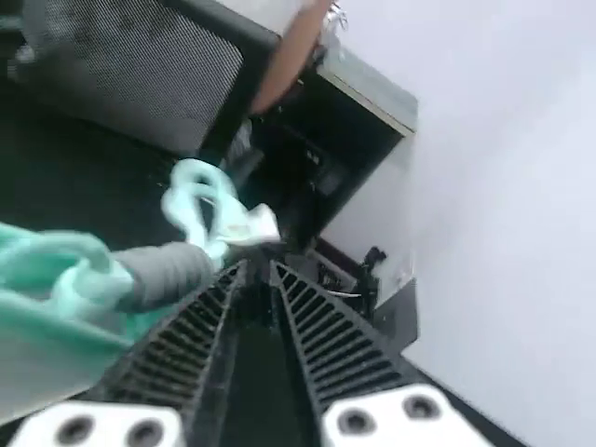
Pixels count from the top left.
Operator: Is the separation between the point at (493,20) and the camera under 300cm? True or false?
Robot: true
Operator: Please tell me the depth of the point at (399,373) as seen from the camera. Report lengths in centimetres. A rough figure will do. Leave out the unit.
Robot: 9
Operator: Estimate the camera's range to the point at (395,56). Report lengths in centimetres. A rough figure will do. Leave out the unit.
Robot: 133
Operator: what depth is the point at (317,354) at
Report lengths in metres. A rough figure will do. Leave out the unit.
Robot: 0.09
